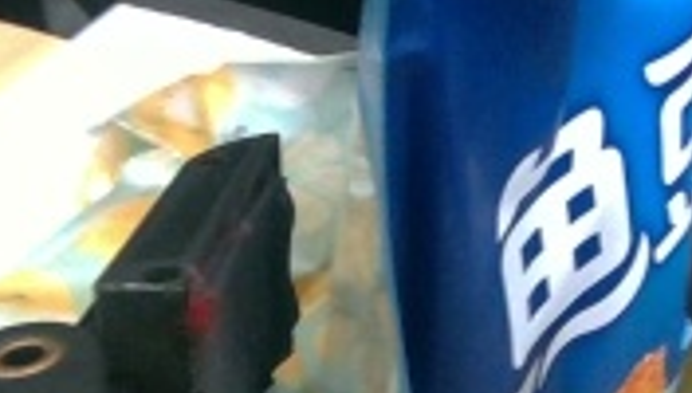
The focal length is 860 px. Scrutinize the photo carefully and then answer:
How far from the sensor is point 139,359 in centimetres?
7.5

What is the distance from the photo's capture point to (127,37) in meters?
0.410

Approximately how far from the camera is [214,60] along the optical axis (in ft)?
1.311

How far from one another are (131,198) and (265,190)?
0.568 ft

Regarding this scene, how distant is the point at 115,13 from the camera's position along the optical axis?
1.386 feet

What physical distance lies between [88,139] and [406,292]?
207 millimetres

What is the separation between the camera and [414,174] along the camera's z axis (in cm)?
8.6

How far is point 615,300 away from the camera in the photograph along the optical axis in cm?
12.7

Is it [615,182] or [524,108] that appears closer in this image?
[524,108]

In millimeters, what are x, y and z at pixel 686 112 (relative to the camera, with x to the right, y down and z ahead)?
(54, -13, 130)

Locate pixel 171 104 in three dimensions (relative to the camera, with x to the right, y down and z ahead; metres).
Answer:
(-0.055, -0.030, 0.278)

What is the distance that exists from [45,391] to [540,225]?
0.216 feet

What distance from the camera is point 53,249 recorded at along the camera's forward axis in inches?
9.91

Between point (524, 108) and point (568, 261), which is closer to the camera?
point (524, 108)

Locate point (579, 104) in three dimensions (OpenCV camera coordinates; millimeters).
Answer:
(31, -12, 111)

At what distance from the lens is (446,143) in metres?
0.084

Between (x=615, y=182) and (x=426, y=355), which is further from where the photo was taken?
(x=615, y=182)

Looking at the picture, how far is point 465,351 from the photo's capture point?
0.100m

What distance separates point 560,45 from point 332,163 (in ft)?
0.613

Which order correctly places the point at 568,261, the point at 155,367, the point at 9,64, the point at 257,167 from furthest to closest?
the point at 9,64 → the point at 568,261 → the point at 257,167 → the point at 155,367

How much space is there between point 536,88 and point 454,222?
18 mm

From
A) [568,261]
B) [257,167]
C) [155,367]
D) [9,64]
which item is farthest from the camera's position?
[9,64]

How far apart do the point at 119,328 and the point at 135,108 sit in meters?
0.214
